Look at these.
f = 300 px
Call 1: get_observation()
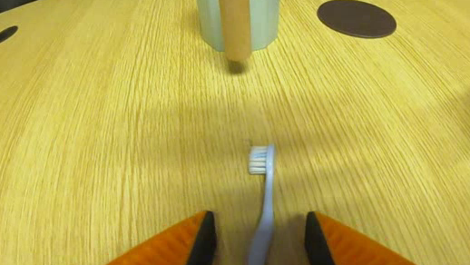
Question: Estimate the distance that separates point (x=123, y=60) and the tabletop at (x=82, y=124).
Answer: 9.1 centimeters.

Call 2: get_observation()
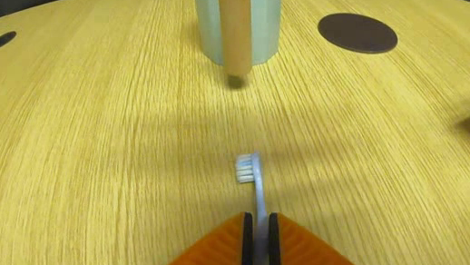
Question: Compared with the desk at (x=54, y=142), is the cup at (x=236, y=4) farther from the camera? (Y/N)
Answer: N.

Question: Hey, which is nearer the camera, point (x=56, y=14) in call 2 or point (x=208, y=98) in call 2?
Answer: Point (x=208, y=98) in call 2.

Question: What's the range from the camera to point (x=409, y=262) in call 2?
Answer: 14.0 centimeters.

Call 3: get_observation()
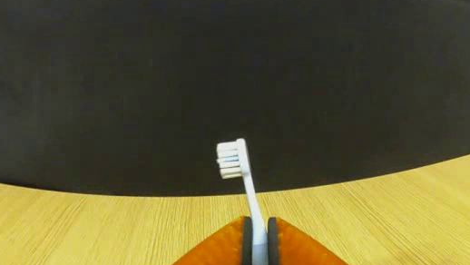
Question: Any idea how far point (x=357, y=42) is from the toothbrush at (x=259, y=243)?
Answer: 29.4 centimeters.

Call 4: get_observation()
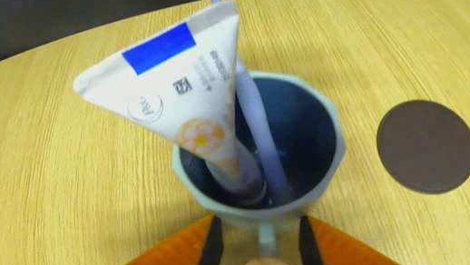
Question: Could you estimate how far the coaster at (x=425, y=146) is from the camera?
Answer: 22.1 centimeters.

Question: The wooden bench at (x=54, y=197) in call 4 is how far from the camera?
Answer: 26.4 centimeters.

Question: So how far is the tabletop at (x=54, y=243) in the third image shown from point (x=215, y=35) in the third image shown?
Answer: 34.3 centimeters.

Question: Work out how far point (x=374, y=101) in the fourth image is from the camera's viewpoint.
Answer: 25.7 centimeters.

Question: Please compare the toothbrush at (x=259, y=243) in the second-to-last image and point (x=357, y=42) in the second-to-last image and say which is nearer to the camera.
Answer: The toothbrush at (x=259, y=243) in the second-to-last image.

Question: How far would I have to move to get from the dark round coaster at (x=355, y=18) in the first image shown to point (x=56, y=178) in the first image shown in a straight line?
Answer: 34.3 centimeters.

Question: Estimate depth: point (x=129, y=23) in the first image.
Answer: 31.5 centimeters.

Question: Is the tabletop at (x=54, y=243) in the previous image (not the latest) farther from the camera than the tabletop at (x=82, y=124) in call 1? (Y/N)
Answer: Y.

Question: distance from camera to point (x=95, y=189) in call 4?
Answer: 26.4 centimeters.

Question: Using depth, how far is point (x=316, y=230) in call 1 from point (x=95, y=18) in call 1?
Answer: 38.5 centimeters.

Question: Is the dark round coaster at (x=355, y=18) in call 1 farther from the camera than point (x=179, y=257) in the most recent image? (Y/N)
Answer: Y.

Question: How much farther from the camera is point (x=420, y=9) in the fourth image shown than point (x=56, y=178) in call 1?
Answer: 11.8 centimeters.

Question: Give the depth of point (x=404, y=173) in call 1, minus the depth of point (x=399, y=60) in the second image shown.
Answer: -9.7 centimeters.

